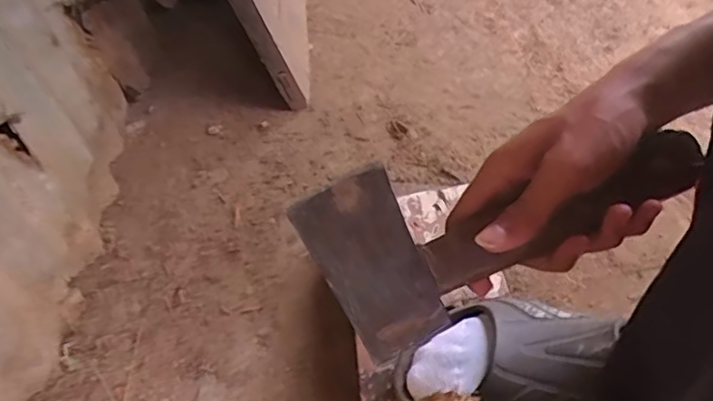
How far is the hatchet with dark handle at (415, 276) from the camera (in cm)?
36.3
